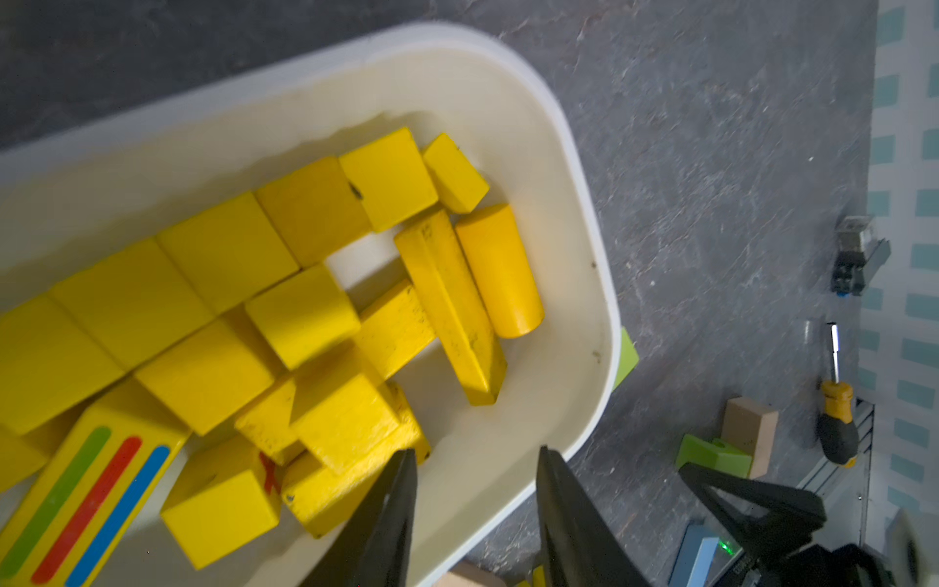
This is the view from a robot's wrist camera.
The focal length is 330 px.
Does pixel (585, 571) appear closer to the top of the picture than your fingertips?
No

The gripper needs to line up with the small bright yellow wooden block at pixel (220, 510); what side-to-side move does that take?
Left by 9.4 cm

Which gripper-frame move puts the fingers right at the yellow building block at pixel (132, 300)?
Left by 10.8 cm, up by 3.7 cm, forward by 2.8 cm

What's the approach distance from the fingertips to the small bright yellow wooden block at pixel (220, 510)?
1.1 cm

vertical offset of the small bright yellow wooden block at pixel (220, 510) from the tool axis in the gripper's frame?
Down by 3.7 cm

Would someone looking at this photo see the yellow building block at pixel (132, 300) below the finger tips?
No

